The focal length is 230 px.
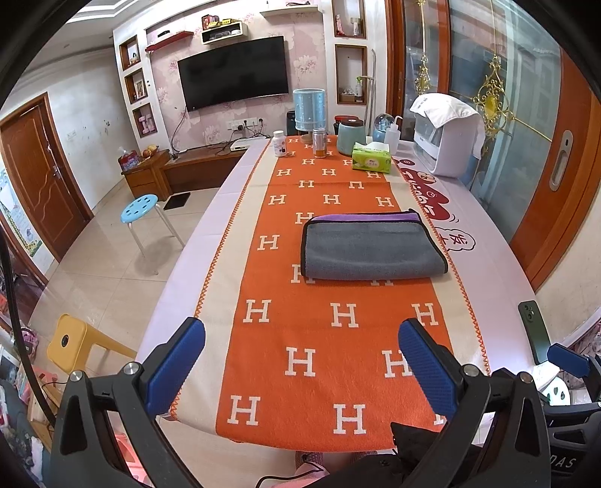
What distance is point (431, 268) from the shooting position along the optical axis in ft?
1.321

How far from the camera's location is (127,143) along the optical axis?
2.657m

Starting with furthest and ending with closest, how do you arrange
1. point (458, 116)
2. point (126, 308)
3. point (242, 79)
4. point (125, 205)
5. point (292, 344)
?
point (125, 205)
point (242, 79)
point (126, 308)
point (458, 116)
point (292, 344)

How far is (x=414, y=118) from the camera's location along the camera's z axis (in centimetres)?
131.1

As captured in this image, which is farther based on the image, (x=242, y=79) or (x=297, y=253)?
(x=242, y=79)

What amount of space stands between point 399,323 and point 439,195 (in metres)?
0.493

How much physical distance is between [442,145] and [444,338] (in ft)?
2.087

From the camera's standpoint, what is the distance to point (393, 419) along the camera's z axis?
0.803ft

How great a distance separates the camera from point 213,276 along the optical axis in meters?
0.455

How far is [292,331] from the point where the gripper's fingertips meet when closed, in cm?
24.9

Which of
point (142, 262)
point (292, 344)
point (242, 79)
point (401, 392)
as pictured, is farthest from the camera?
point (242, 79)

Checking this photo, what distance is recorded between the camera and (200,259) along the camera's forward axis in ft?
1.615

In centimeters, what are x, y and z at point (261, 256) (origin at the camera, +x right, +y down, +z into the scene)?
(-7.9, 0.4, 48.7)

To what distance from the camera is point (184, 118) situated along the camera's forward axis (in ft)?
6.645

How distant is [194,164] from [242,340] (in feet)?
7.403

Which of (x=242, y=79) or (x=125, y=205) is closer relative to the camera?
(x=242, y=79)

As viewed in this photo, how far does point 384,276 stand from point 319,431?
11.56 inches

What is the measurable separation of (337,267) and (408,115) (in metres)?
1.567

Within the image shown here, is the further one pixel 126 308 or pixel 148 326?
pixel 126 308

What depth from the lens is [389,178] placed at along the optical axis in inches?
27.57

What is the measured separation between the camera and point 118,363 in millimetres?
988

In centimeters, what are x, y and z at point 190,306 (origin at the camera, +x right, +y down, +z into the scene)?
(-20.9, 10.1, 40.4)

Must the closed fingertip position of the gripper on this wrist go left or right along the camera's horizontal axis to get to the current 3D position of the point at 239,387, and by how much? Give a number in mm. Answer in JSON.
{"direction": "left", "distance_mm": 90}

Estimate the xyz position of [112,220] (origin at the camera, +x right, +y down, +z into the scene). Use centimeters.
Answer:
(-228.5, -41.2, 213.5)

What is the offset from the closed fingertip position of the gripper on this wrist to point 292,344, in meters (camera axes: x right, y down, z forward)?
(-0.010, 0.107, 0.215)

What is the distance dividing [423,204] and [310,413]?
1.979 ft

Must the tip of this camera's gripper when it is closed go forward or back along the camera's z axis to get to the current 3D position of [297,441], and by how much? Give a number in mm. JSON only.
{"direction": "forward", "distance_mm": 107}
